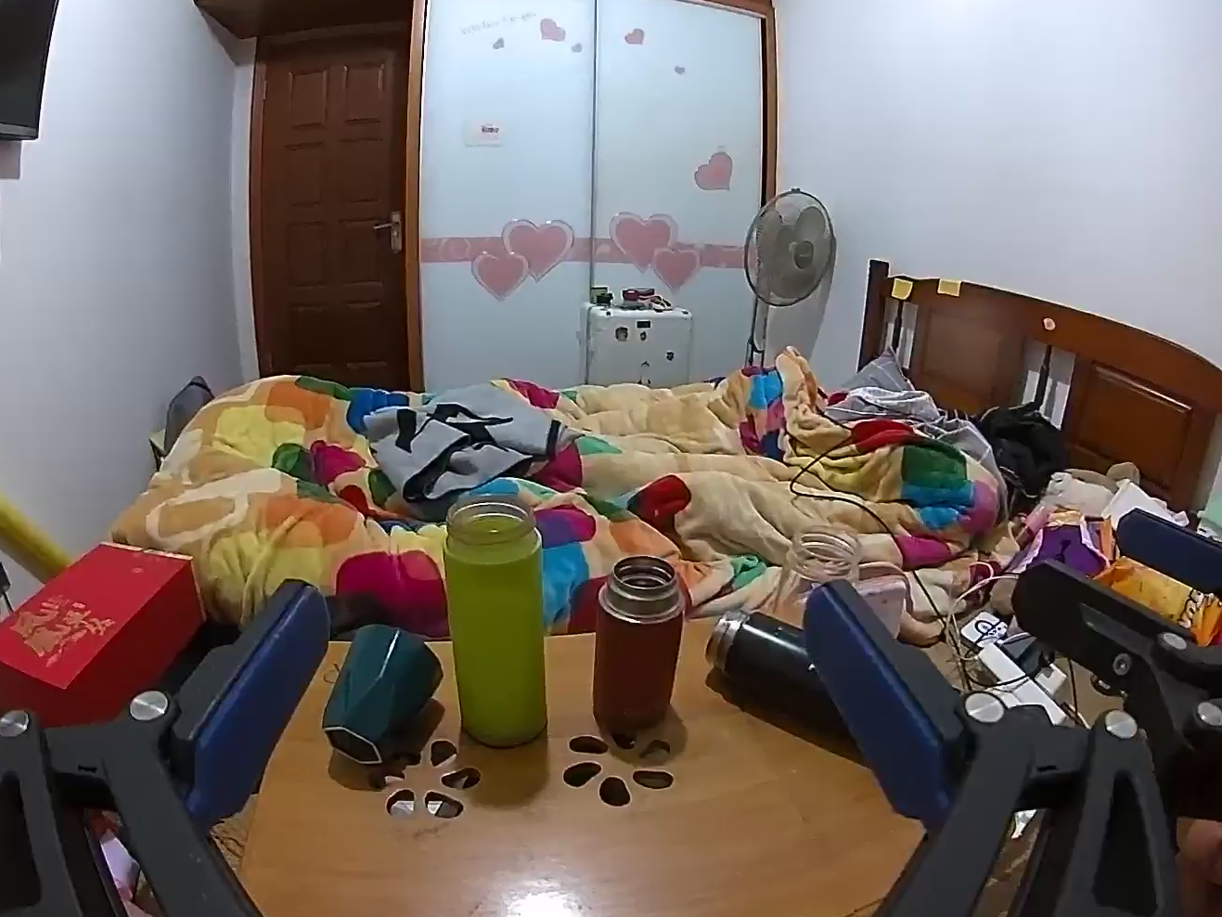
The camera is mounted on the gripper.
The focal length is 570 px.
If a hand at the photo's centre retreats from the red box near (104, 628), does it go right or left?
=> right
If a hand at the photo's centre retreats from the red box near (104, 628), does it go right or left?
=> right
